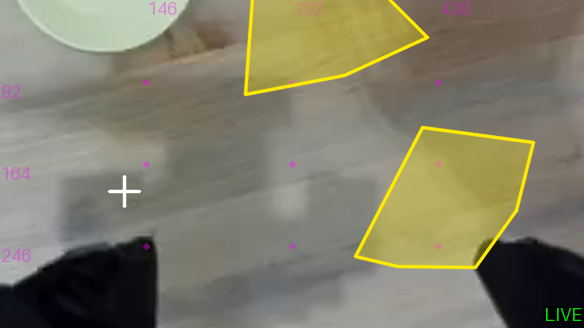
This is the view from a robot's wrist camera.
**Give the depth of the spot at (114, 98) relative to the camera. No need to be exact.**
0.42 m.

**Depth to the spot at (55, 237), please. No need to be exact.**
0.42 m.

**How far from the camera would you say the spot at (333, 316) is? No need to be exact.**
0.46 m.

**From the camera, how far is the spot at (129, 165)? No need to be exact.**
0.43 m.

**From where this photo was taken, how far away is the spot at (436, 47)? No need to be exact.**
0.47 m.

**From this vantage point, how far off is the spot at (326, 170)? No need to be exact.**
0.46 m.

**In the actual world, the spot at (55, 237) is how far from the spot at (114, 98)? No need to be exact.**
0.09 m.

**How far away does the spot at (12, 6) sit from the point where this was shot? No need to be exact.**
0.41 m.

